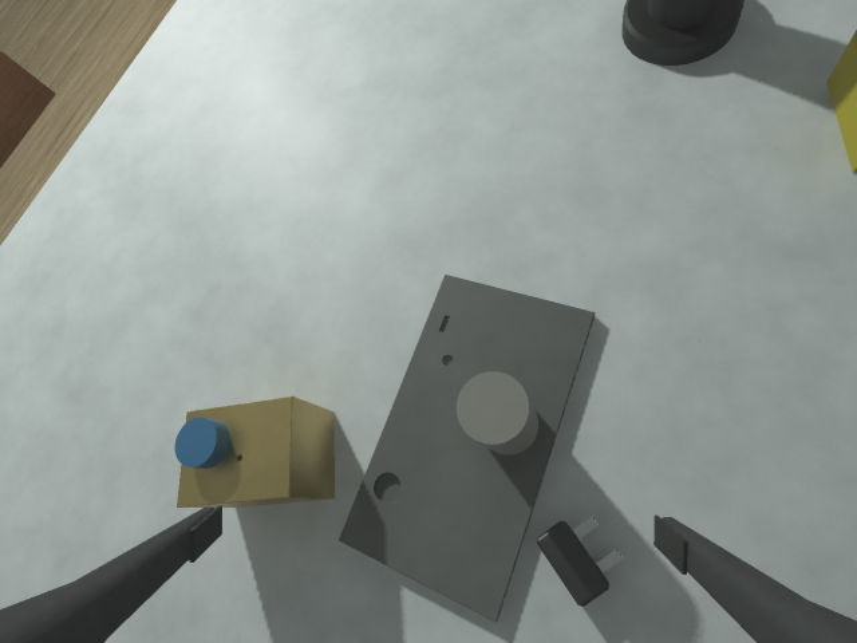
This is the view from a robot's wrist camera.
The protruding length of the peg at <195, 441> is 1.4 cm.
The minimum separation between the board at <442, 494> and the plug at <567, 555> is 0.8 cm.
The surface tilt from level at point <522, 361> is 0°.
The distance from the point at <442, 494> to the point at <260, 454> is 12.5 cm.
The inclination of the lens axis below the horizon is 64°.
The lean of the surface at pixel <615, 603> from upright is 90°.
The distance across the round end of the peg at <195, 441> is 3.2 cm.
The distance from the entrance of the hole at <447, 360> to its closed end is 0.3 cm.
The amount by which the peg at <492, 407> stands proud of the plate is 6.4 cm.
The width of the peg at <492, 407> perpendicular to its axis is 4.2 cm.
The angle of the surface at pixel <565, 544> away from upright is 89°.
